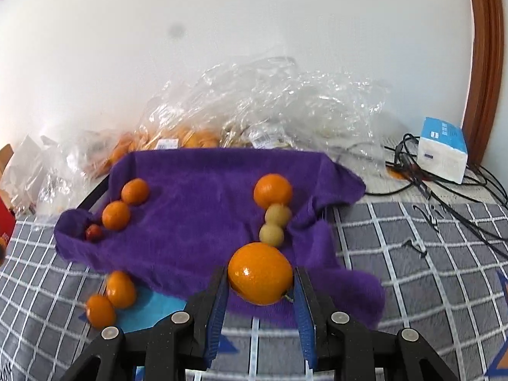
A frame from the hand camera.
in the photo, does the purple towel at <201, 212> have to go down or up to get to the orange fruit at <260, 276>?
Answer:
down
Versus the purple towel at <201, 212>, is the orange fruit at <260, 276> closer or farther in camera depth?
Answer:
closer
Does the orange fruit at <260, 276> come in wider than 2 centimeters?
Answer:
Yes.
